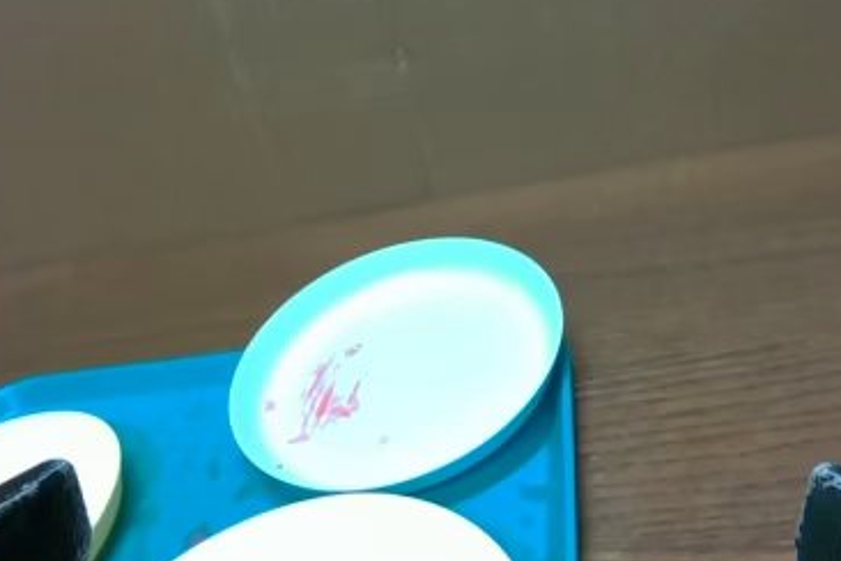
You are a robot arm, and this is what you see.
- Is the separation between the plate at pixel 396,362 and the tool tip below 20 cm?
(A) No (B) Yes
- (A)
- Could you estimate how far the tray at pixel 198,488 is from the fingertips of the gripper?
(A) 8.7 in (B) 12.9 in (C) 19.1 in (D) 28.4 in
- (B)
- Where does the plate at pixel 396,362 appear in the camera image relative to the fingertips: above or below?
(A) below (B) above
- (B)
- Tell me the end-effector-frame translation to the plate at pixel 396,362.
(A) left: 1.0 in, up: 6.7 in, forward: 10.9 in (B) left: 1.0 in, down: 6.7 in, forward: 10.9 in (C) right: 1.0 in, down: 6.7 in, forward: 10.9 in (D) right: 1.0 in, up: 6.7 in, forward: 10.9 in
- (B)
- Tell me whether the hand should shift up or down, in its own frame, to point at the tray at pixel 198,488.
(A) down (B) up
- (A)
